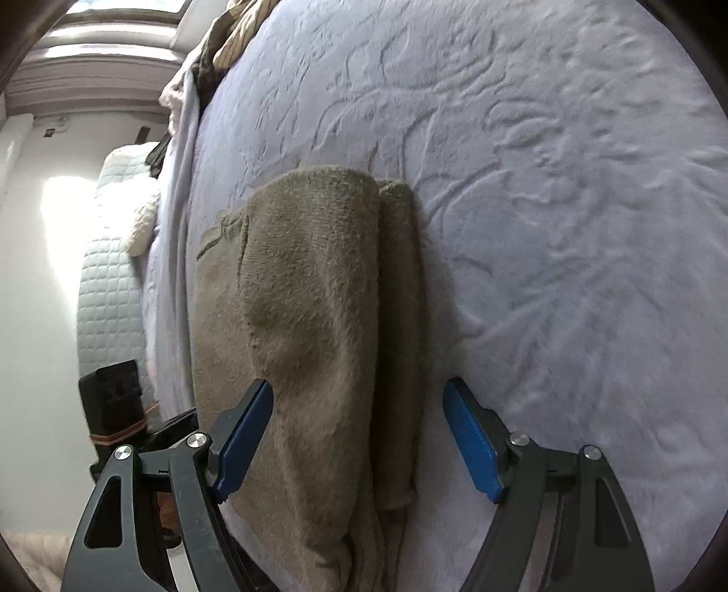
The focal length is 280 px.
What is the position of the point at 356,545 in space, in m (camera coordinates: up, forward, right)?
(-0.133, 0.118, -0.002)

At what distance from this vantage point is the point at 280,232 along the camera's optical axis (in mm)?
137

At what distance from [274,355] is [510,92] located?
16.8 centimetres

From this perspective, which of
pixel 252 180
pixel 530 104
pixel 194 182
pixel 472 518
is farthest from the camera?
pixel 194 182

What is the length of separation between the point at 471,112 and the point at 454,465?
0.526 ft

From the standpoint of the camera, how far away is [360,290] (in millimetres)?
110

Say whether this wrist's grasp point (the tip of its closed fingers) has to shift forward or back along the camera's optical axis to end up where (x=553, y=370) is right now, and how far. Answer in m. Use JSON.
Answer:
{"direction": "back", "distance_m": 0.049}

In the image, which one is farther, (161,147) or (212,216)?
(161,147)

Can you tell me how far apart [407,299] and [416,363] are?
0.028m

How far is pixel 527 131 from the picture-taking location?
8.0 cm

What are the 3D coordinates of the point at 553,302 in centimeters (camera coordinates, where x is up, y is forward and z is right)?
(0.3, 8.1, 6.8)

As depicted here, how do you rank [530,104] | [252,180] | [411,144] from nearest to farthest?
[530,104] < [411,144] < [252,180]

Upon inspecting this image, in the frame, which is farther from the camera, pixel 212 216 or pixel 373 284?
pixel 212 216

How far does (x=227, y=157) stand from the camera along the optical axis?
332 millimetres

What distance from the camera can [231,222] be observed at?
0.738ft

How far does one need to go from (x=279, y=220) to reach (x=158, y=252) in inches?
41.77

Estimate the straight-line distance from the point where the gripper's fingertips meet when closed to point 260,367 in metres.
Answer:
0.055

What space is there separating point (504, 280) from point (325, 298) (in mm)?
73

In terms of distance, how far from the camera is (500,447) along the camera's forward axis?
0.231 ft

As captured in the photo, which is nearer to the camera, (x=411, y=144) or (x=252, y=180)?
(x=411, y=144)

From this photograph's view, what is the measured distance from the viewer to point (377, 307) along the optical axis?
115mm

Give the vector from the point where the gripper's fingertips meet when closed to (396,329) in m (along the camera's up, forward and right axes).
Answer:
(0.028, -0.006, 0.015)

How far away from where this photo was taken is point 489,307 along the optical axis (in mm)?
99

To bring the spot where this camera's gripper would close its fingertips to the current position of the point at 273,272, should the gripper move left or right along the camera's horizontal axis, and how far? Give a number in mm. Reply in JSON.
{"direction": "left", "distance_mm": 45}

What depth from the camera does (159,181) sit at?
3.247ft

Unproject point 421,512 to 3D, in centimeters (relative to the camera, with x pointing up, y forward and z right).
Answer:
(-10.5, 11.6, 3.2)

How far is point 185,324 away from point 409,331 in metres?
0.512
